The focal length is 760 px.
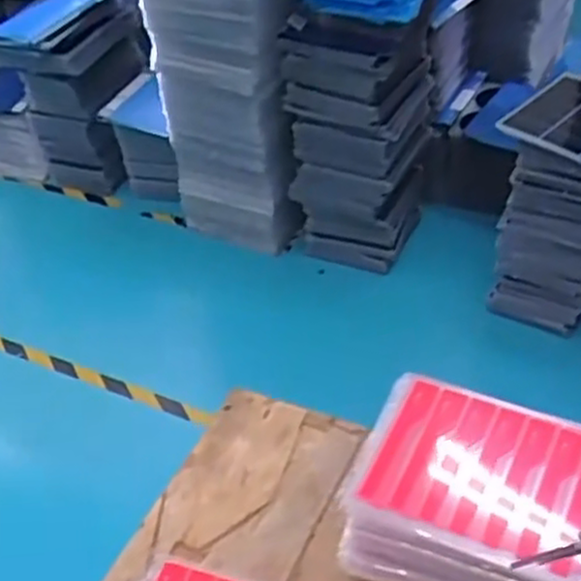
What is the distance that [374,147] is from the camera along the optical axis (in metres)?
1.75

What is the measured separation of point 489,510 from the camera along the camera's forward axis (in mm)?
746

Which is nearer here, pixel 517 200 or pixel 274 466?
pixel 274 466

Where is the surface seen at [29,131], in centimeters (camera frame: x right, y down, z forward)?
(-78.5, -47.7, 233.7)

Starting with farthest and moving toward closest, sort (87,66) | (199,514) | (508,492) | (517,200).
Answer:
1. (87,66)
2. (517,200)
3. (199,514)
4. (508,492)

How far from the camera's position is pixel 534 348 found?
1.80 meters

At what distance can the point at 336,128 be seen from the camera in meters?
1.76

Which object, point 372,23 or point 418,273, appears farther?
point 418,273

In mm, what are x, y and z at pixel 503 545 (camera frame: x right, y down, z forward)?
(207, 248, 721)

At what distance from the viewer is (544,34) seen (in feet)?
7.21

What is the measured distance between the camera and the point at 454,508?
74.8cm

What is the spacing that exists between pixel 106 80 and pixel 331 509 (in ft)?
5.46

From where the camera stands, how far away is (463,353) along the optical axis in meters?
2.31

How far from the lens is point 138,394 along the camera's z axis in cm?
178.3

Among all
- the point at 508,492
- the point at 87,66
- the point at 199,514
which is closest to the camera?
the point at 508,492

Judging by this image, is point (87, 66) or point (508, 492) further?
point (87, 66)

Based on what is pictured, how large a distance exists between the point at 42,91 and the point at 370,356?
4.070 ft

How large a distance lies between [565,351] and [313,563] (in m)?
1.13

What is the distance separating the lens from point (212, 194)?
207.3cm

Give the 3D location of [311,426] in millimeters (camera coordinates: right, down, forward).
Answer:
(27, 174, 961)

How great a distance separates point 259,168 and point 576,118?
29.57 inches

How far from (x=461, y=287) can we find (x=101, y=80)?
3.860 ft

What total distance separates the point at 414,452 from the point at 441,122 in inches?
56.60
